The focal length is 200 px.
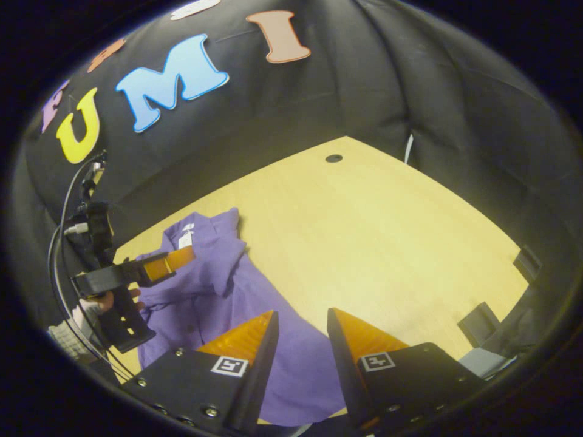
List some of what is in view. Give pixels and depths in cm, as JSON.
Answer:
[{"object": "garment", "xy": [225, 297], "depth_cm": 30.3}]

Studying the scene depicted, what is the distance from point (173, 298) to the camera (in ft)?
1.02

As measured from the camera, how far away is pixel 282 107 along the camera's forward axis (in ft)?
1.82

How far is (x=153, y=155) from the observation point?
521 millimetres

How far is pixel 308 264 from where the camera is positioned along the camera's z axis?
326 millimetres

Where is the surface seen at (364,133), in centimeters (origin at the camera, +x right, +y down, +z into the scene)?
(28.0, -37.5, 65.4)

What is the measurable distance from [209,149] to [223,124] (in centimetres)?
10.8

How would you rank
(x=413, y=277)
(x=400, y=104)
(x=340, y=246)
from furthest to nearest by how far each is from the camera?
1. (x=400, y=104)
2. (x=340, y=246)
3. (x=413, y=277)

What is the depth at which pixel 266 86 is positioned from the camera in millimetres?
485

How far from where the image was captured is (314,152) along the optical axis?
666 millimetres

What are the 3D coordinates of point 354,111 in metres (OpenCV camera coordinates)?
(0.224, -0.443, 0.587)

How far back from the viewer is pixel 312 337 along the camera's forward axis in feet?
0.71

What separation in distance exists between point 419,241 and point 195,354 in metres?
0.34

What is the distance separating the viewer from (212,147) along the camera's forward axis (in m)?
0.59

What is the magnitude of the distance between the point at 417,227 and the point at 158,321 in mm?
562

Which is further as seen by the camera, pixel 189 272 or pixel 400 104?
pixel 400 104

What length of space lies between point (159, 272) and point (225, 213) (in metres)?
0.32

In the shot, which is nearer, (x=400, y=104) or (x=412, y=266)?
(x=412, y=266)
